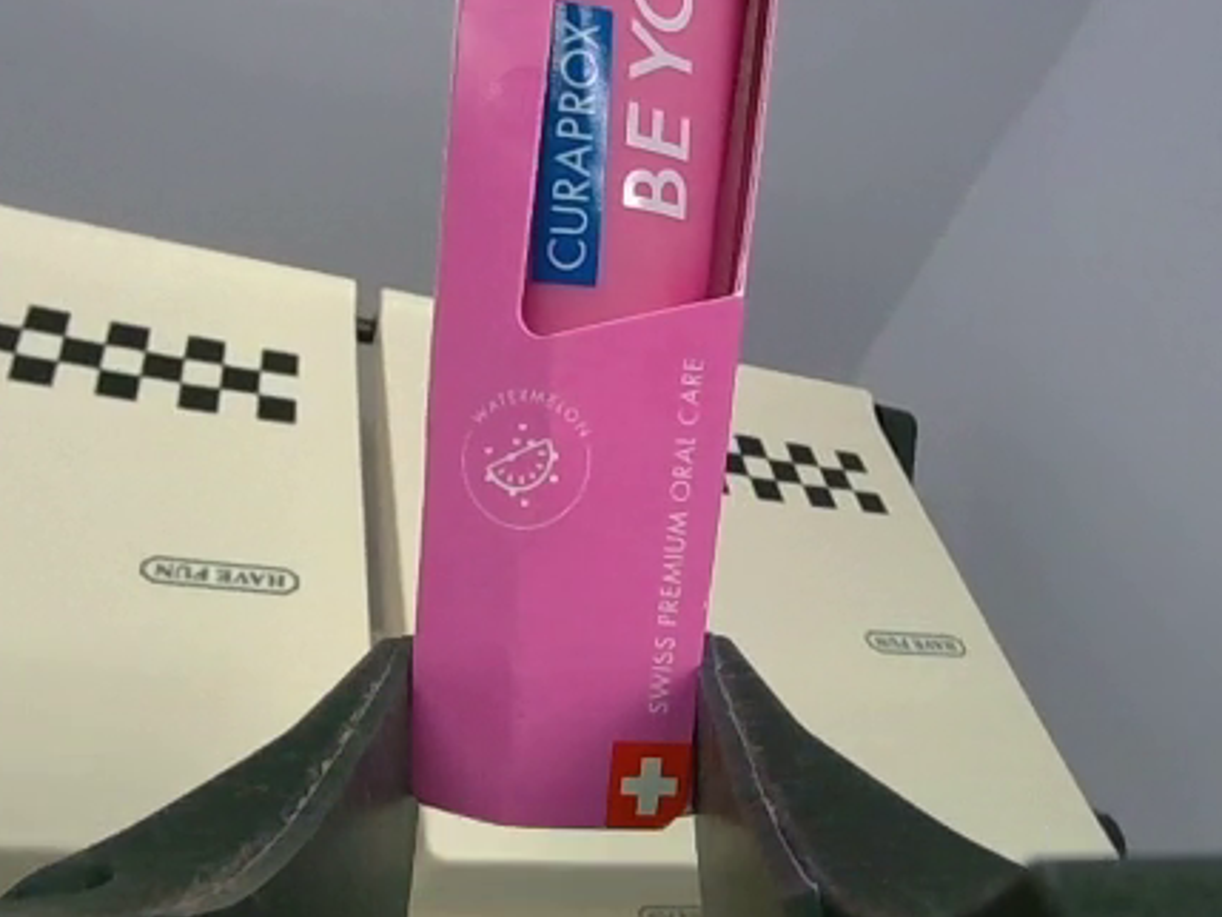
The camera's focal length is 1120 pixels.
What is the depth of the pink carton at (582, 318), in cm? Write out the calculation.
True span ~ 3.4 cm
Edge pixels: (436, 307), (740, 331)
Span in pixels = sqrt((740 - 436)**2 + (331 - 307)**2) = 305 px
Distance = focal length * true span / span in pixels = 1120 * 3.4 / 305 = 12.5 cm
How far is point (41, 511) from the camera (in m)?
0.30
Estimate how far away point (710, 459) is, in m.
0.13
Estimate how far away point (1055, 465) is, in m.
0.52
